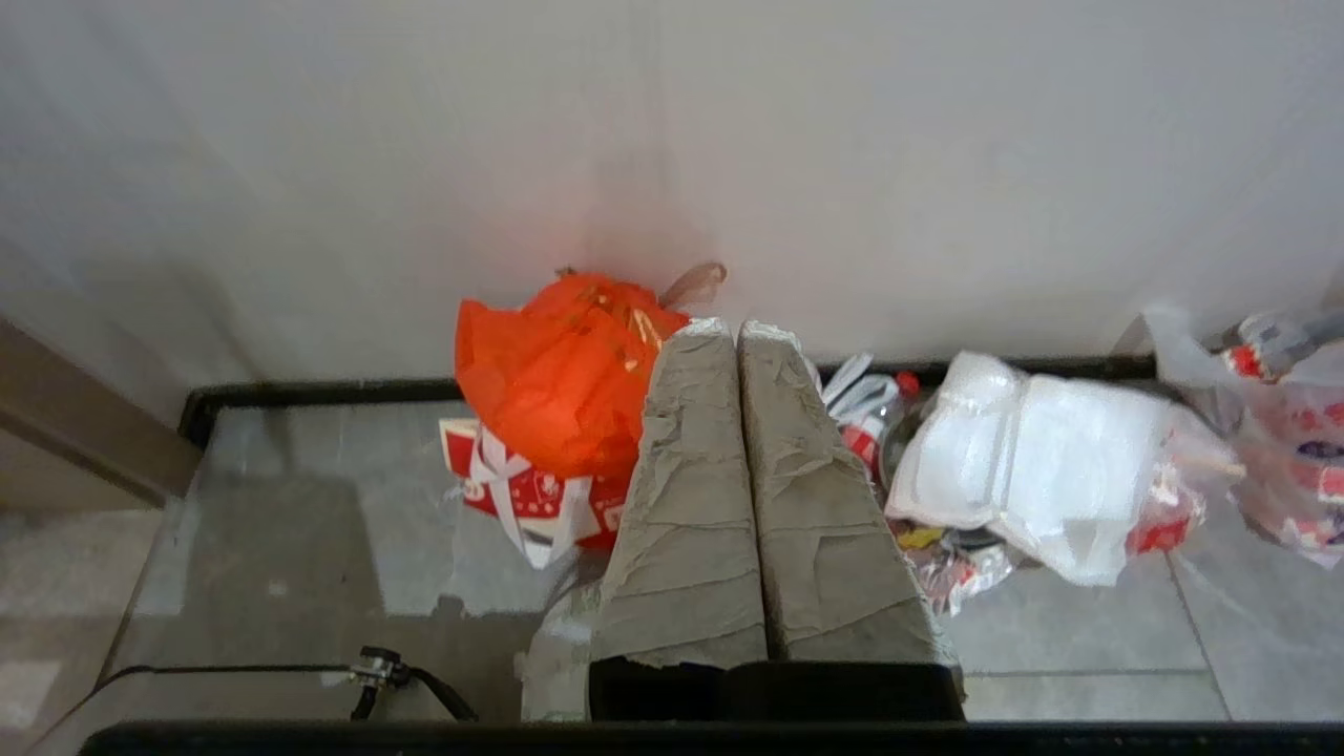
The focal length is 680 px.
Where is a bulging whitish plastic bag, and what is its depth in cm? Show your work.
Position in the image: (1079, 465)
Opposite edges: (925, 422), (1201, 520)
Apparent size = sqrt((1201 - 925)**2 + (520 - 422)**2) = 293 px
Actual size ~ 31.6 cm
Depth = focal length * actual size / apparent size = 680 * 31.6 / 293 = 73.3 cm
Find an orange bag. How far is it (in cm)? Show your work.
Position in the image: (558, 358)
Opposite edges: (587, 273), (600, 475)
Apparent size = sqrt((600 - 587)**2 + (475 - 273)**2) = 202 px
Actual size ~ 19.4 cm
Depth = focal length * actual size / apparent size = 680 * 19.4 / 202 = 65.3 cm
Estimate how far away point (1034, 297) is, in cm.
75.4
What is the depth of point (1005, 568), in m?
0.752
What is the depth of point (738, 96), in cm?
53.1
